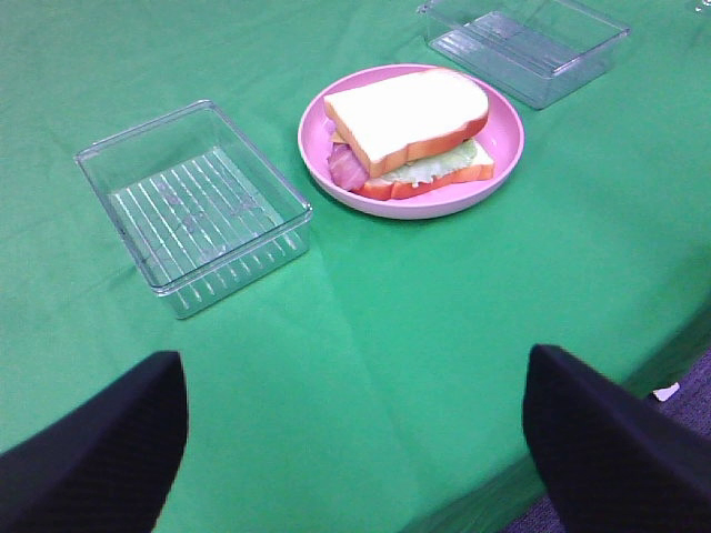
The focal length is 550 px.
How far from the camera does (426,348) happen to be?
0.399 m

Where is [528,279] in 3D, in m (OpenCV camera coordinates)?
(0.139, 0.029, 0.435)

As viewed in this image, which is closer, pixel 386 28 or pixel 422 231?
pixel 422 231

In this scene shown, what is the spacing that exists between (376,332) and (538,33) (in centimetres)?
45.9

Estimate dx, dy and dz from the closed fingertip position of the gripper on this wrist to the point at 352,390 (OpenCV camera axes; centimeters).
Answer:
(0.0, 7.1, 25.9)

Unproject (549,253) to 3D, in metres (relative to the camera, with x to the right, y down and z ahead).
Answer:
(0.161, 0.009, 0.452)

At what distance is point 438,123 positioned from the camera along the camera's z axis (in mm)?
476

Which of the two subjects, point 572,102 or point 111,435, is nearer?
point 111,435

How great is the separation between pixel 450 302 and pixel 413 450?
11.8 cm

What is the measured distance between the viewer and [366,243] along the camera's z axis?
0.465m

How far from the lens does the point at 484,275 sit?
439 millimetres

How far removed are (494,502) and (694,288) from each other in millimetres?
224

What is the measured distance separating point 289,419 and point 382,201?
20.8cm

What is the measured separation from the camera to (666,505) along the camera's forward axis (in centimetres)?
7.2

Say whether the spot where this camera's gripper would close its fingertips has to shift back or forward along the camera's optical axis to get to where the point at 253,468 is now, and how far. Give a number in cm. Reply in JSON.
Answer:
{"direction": "forward", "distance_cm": 22.8}

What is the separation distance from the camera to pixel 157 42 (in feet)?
2.267

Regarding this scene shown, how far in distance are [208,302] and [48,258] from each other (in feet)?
0.508

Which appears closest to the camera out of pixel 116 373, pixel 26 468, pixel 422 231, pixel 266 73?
pixel 26 468

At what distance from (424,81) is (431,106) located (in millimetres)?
39

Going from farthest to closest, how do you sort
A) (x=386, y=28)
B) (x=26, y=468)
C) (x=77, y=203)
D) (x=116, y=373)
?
(x=386, y=28) → (x=77, y=203) → (x=116, y=373) → (x=26, y=468)

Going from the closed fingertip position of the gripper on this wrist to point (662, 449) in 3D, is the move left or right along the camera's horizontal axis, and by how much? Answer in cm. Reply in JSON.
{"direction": "right", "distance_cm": 4.4}

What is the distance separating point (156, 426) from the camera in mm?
104

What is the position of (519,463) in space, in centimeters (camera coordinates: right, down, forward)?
(10.7, 14.2, 35.6)

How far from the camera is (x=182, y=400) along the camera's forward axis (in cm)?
11.9

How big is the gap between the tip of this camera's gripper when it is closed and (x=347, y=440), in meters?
0.256

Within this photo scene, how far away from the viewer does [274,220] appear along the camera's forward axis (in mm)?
485

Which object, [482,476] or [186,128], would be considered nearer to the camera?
[482,476]
